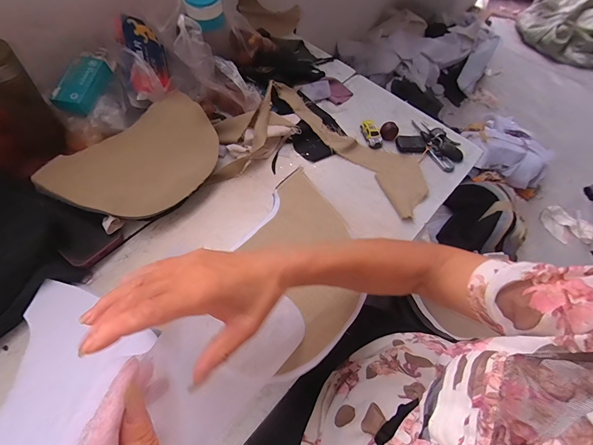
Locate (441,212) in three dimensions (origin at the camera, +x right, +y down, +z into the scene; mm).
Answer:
(516, -34, 1089)

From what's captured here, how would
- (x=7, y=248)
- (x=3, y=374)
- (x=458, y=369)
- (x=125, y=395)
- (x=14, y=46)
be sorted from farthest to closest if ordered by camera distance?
(x=14, y=46) > (x=7, y=248) > (x=3, y=374) > (x=458, y=369) > (x=125, y=395)

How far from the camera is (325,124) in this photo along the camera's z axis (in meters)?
0.630

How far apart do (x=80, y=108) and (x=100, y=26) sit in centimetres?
18.4

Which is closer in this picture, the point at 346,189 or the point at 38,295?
the point at 38,295

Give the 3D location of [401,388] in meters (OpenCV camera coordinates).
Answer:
(0.141, 0.223, 0.412)

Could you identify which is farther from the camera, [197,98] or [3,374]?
[197,98]

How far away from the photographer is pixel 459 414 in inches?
9.65

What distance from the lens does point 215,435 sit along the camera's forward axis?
1.260ft

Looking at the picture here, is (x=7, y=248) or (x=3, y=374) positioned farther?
(x=7, y=248)

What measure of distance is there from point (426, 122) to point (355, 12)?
736 millimetres

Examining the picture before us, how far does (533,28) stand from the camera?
1.635 m

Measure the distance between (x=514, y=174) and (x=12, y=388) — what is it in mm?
1325

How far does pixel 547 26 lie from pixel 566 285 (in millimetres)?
2079

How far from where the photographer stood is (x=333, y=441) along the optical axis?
0.418 meters

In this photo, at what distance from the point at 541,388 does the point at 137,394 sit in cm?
26.8

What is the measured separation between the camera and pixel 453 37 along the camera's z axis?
127.4 cm

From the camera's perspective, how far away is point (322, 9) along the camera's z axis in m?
1.161

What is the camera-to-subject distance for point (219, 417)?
39.3cm

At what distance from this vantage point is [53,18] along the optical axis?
0.547m

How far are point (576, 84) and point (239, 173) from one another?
5.842 ft

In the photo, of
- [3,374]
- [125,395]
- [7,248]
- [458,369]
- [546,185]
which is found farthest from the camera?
[546,185]

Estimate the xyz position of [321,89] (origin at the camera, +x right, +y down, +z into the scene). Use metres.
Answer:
(0.054, -0.291, 0.668)
